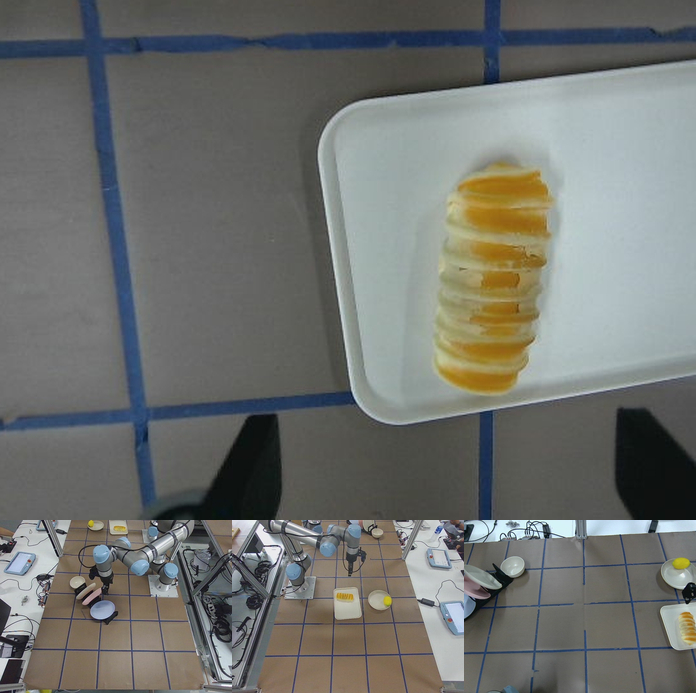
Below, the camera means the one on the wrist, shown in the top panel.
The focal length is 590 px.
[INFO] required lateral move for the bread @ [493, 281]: right
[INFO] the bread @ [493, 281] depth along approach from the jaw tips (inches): 8.0
